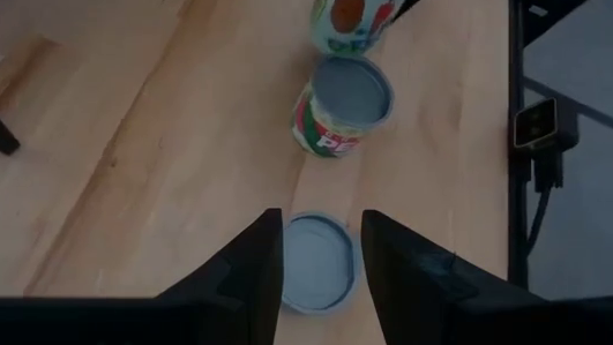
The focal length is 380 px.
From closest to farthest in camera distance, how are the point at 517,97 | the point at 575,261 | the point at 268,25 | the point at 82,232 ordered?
the point at 82,232, the point at 268,25, the point at 517,97, the point at 575,261

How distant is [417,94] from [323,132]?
0.140m

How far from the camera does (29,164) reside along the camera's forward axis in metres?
0.238

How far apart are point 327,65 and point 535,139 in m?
0.213

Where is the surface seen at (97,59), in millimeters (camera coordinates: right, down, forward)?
(-160, -87, 278)

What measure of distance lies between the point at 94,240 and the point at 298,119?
6.54 inches

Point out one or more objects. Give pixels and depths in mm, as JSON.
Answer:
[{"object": "low flat can", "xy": [318, 259], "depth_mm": 248}]

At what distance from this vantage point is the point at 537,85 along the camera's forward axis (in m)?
1.622

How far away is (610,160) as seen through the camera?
5.169 feet

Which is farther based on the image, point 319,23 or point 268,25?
point 268,25

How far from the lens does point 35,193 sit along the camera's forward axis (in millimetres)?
233

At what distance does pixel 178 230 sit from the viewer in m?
0.253

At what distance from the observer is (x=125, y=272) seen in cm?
23.3

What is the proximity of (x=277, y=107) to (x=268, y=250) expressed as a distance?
0.247 meters

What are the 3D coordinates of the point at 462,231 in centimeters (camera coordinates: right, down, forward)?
(13.3, 5.0, 32.4)

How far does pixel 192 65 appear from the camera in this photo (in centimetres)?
30.1

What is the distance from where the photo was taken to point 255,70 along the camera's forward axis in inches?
12.53

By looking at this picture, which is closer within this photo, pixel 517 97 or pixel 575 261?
pixel 517 97
